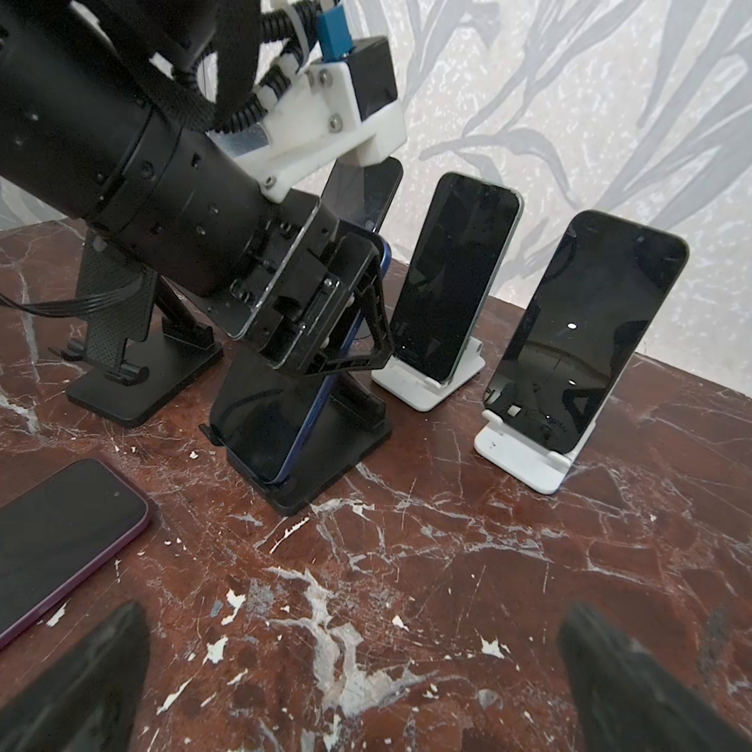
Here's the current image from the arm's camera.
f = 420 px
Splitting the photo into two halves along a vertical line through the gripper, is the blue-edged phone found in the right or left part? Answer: left
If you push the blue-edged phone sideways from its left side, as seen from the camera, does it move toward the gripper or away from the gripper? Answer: toward the gripper
